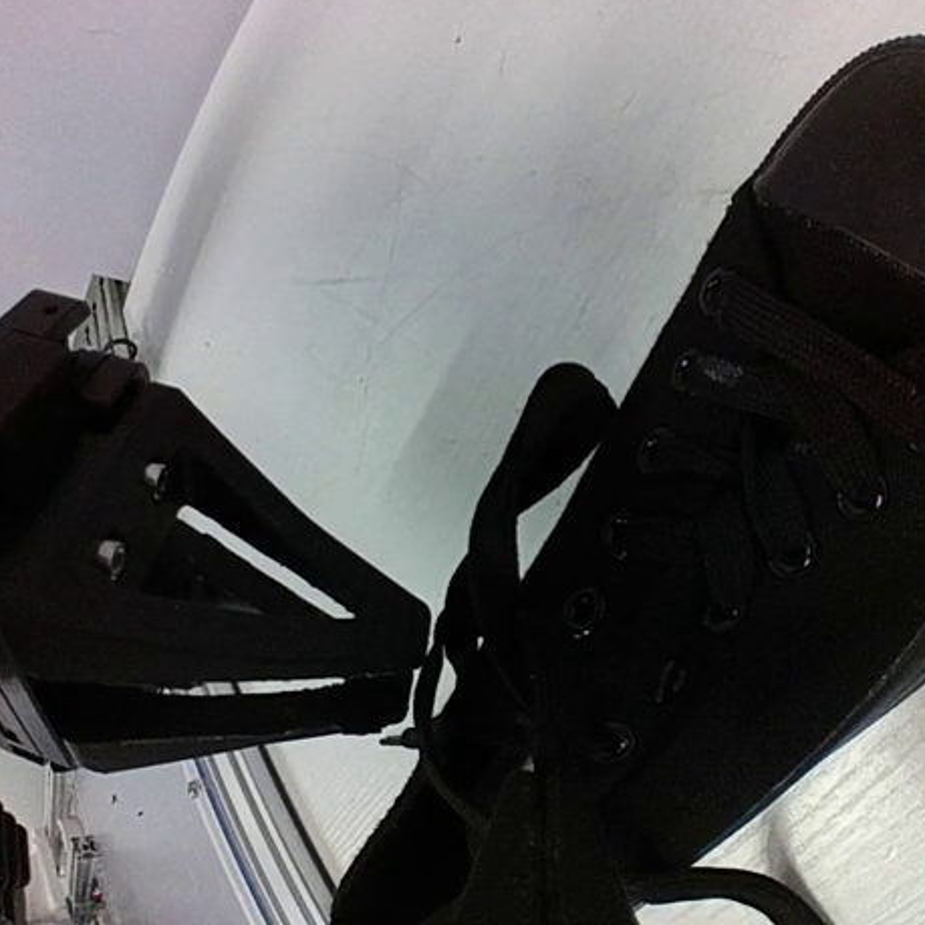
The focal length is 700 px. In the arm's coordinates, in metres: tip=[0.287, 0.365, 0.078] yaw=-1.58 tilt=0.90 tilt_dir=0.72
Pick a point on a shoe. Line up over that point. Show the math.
Shoe: at (833, 470)
Spot straight below the gripper: (681, 737)
Gap right in the picture ≈ 0.031 m
Gap up in the picture ≈ 0.048 m
Picture right, in the arm's axes = (cos(yaw), sin(yaw)) = (cos(-1.58), sin(-1.58)) = (-0.009, -1.000)
Picture up, in the arm's axes = (-sin(yaw), cos(yaw)) = (1.000, -0.009)
Move = gap right × picture right + gap up × picture up = 0.031 × (-0.009, -1.000) + 0.048 × (1.000, -0.009) = (0.048, -0.031) m
New position = tip + move = (0.287, 0.365) + (0.048, -0.031) = (0.335, 0.334) m
Distance to move = √(0.048² + (-0.031)²) = 0.057 m
Lined up before moving (within 0.02 m)? 0.057 ≥ 0.02, so no
